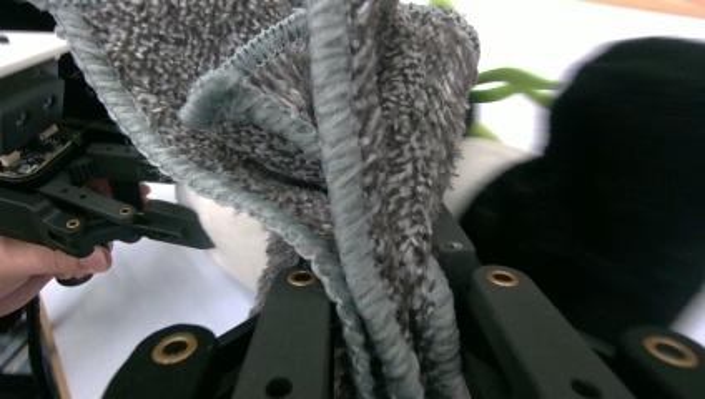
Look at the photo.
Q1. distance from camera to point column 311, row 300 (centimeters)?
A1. Roughly 6.9 centimeters from the viewpoint.

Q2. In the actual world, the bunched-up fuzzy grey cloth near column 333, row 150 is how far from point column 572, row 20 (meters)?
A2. Roughly 0.304 meters in a straight line.

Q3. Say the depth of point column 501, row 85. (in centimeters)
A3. Estimated at 27.5 centimeters.

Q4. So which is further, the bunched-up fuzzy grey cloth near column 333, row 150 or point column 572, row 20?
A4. Point column 572, row 20 is deeper.

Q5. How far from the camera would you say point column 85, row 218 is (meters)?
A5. 0.177 meters or so.

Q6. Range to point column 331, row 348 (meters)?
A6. Around 0.061 meters.

